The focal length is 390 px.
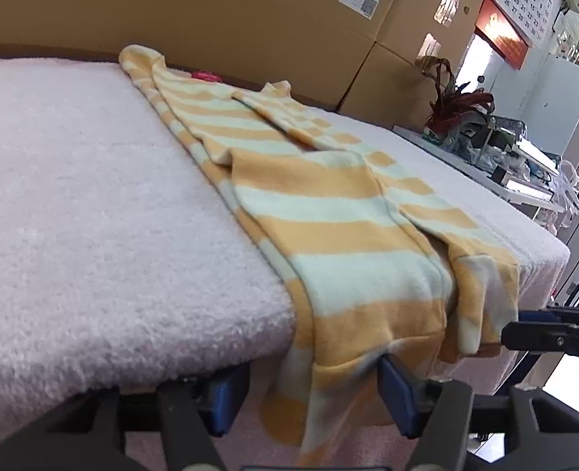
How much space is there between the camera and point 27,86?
263 millimetres

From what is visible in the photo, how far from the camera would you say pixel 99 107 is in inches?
10.49

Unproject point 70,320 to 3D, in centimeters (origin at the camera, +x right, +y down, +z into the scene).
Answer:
(-6.0, 2.2, 9.2)

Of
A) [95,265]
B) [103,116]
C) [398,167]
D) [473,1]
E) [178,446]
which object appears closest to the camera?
[178,446]

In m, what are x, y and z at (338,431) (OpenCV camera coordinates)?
(0.019, 0.077, 0.140)

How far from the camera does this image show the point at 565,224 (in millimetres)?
1609

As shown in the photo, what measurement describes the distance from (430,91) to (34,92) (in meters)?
0.80

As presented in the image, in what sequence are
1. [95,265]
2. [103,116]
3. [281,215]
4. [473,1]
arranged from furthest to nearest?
[473,1], [103,116], [281,215], [95,265]

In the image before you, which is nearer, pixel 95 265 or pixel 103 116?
pixel 95 265

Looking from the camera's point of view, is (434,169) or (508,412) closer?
(508,412)

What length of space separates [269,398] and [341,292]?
4.8 centimetres

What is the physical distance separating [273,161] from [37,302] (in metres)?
0.15

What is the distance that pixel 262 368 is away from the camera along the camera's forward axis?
12.8 centimetres

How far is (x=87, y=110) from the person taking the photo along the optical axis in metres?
0.25

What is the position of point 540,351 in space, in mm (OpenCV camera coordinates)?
(165, 74, 210)

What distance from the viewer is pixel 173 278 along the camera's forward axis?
0.12 m

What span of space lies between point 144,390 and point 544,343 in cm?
23.7

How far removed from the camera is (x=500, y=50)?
2.929ft

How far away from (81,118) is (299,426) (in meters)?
0.24

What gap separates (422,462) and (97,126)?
9.94 inches

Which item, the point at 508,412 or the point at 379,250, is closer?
the point at 508,412

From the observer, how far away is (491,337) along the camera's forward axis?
22.6 cm

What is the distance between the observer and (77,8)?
0.36 meters
